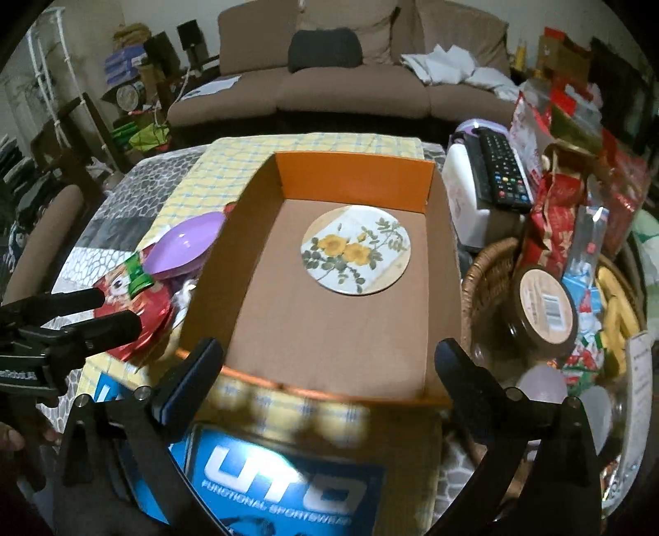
Question: depth of the surface at x=212, y=224 relative to the surface at x=371, y=414, how much more
a. 12.7 centimeters
b. 19.8 centimeters
c. 8.2 centimeters
d. 5.2 centimeters
Answer: a.

Question: Quick one: depth of the surface at x=131, y=148?
a. 121.7 centimeters
b. 72.1 centimeters
Answer: a.

Question: Who's farther from the camera here, the surface at x=191, y=393 or the surface at x=258, y=433?
a. the surface at x=258, y=433
b. the surface at x=191, y=393
Answer: a.

Question: Need depth of the surface at x=516, y=255 from the camera.
a. 27.0 centimeters
b. 50.9 centimeters
Answer: a.

